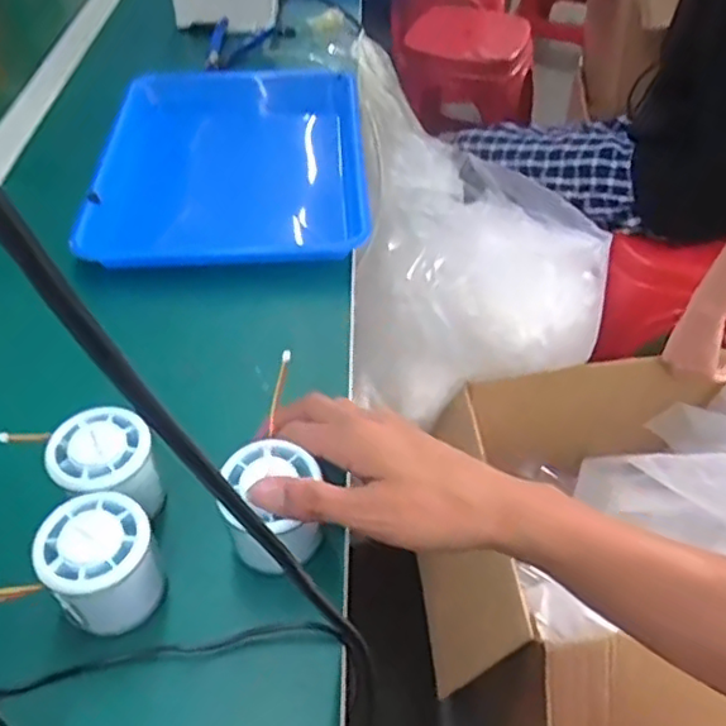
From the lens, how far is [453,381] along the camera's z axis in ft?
2.968

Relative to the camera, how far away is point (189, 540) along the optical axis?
1.440 feet

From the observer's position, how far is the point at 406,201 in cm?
90.3

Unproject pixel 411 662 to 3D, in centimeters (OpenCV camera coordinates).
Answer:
(8.5, 52.4, 127.2)

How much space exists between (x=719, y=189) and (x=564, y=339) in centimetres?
24.8

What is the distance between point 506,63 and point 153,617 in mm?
1521

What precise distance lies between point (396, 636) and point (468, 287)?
0.727m

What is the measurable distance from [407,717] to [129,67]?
3.616 ft

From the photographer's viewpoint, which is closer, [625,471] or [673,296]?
[625,471]

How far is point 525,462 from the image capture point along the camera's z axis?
3.611 feet

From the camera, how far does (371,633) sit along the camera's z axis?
4.237 ft

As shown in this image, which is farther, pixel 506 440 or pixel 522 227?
pixel 506 440

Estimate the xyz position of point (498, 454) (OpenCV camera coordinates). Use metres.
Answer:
(0.205, 0.138, 1.096)

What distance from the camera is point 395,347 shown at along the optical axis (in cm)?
89.3

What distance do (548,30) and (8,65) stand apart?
167.7 centimetres

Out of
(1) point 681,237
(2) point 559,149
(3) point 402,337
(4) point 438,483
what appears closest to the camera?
(4) point 438,483

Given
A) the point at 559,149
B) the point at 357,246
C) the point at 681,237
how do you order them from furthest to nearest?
the point at 559,149 → the point at 681,237 → the point at 357,246

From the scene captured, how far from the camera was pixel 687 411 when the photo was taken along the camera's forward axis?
3.308 feet

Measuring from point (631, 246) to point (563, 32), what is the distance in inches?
66.96

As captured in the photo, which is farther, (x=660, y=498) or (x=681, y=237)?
(x=681, y=237)

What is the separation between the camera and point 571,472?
1066 millimetres

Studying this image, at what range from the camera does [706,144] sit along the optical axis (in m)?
0.761

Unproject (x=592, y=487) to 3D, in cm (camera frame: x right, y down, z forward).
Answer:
(31.6, 17.2, 100.1)
